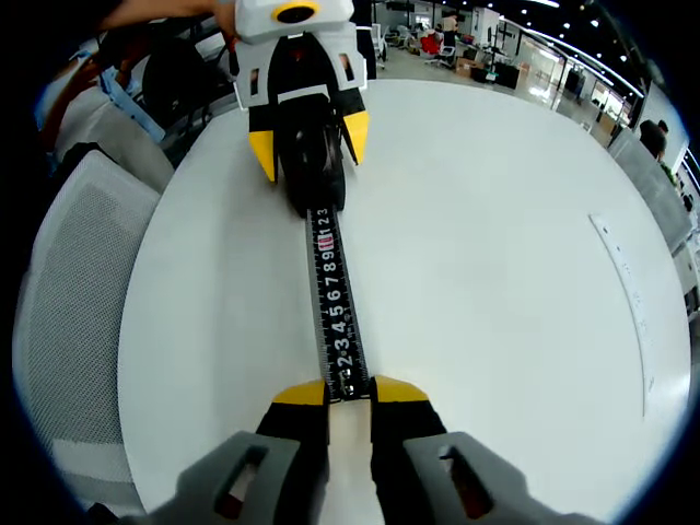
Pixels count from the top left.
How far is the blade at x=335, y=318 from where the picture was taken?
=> 123mm
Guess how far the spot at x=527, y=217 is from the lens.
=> 179mm
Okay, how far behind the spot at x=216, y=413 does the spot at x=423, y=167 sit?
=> 98mm
